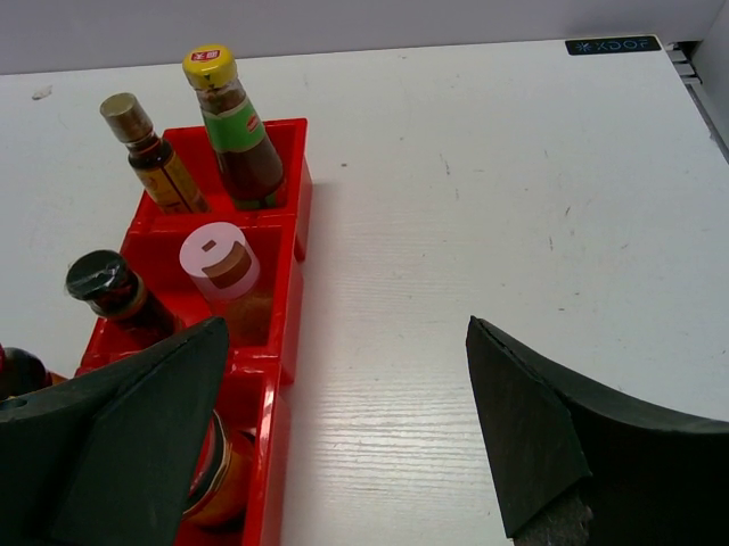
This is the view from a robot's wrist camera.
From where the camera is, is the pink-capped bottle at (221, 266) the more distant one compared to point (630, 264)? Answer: No.
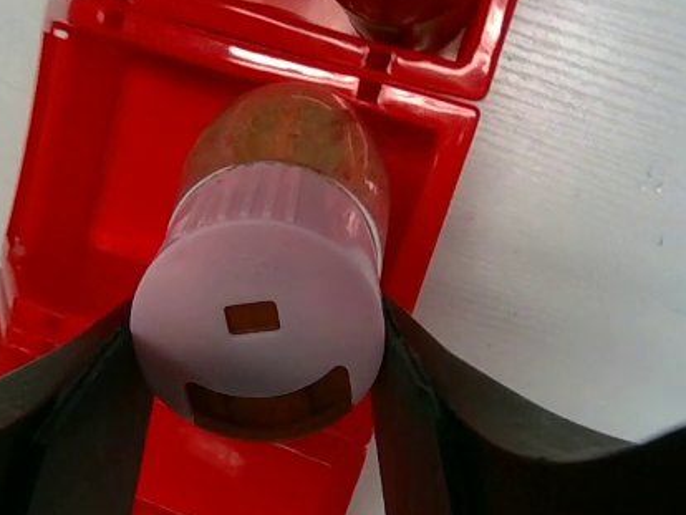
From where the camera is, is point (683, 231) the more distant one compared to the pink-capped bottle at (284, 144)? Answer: Yes.
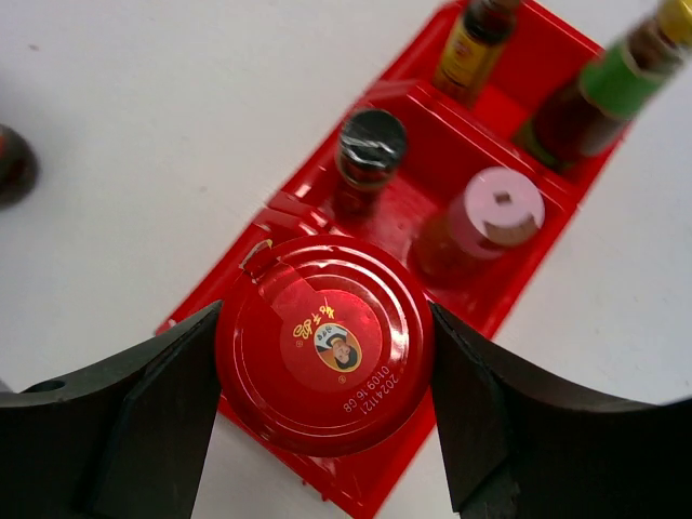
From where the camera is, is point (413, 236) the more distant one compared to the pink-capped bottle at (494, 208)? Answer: Yes.
